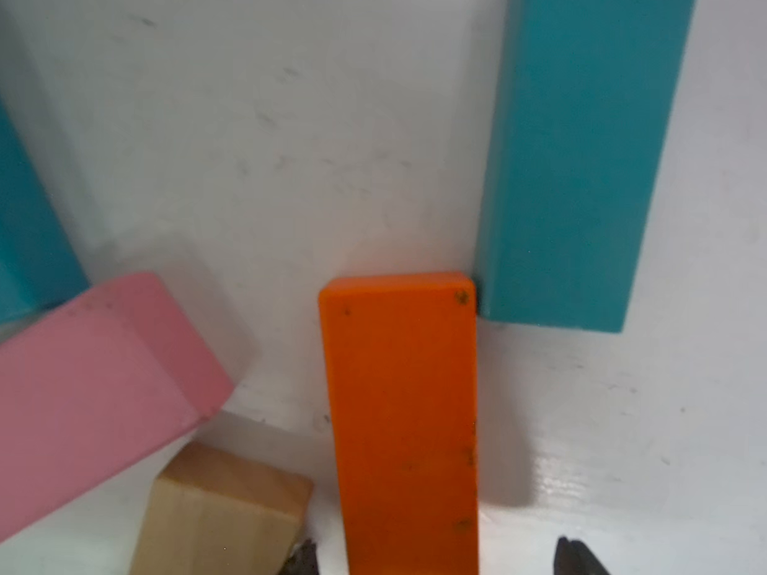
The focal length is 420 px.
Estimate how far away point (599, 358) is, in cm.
9.8
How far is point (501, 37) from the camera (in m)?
0.079
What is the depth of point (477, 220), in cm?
8.7
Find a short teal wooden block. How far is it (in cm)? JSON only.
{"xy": [598, 20], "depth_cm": 7.0}
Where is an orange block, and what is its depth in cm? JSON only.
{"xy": [399, 323], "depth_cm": 7.6}
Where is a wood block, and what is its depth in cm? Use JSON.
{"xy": [73, 400], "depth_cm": 7.4}
